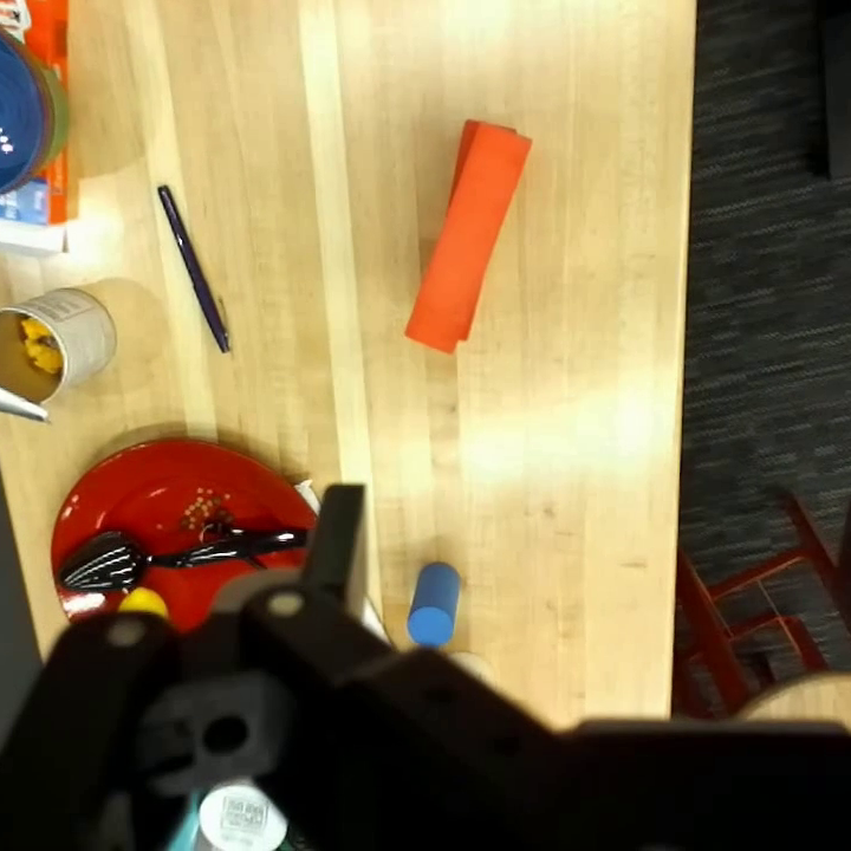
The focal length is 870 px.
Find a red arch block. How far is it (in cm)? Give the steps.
Location: (471, 236)
Edge pixels: (430, 348), (501, 126)
Size in pixels = sqrt((501 - 430)^2 + (348 - 126)^2) = 233 px
Real size ≈ 15.1 cm
Distance from the camera = focal length * real size / size in pixels = 870 * 15.1 / 233 = 56.4 cm
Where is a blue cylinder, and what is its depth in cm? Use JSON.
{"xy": [433, 605], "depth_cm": 70.8}
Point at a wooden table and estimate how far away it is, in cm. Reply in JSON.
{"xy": [565, 507], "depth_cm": 74.8}
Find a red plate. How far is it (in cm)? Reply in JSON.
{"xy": [151, 486], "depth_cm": 75.6}
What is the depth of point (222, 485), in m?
0.749
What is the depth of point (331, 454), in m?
0.750
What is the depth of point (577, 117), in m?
0.648
